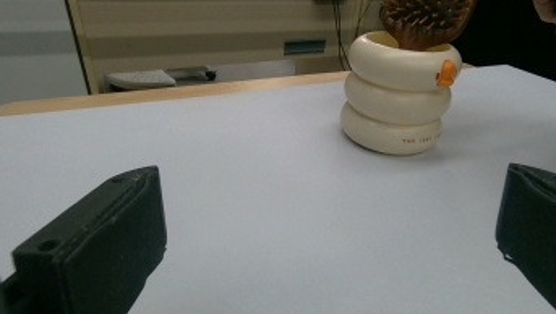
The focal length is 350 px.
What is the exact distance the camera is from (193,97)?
431mm

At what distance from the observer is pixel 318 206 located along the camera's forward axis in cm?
26.1

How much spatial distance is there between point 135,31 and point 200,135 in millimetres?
1143

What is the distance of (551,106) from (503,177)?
0.249 meters

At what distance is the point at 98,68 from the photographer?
4.340 ft

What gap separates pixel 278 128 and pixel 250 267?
0.613ft

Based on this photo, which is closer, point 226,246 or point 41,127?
point 226,246

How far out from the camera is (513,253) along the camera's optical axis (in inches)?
3.10

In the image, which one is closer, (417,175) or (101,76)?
(417,175)

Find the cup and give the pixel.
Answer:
(402, 42)

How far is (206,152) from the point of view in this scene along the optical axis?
1.047ft

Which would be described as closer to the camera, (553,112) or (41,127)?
(41,127)

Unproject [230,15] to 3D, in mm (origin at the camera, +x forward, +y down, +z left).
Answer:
(1412, -569, 188)

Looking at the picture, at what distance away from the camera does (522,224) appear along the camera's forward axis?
3.00 inches

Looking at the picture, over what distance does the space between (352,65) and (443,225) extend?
0.161 metres

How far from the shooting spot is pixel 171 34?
53.66 inches

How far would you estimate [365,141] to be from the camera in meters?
0.330

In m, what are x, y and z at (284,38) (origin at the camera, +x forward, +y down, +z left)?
(1.555, -0.529, -0.030)
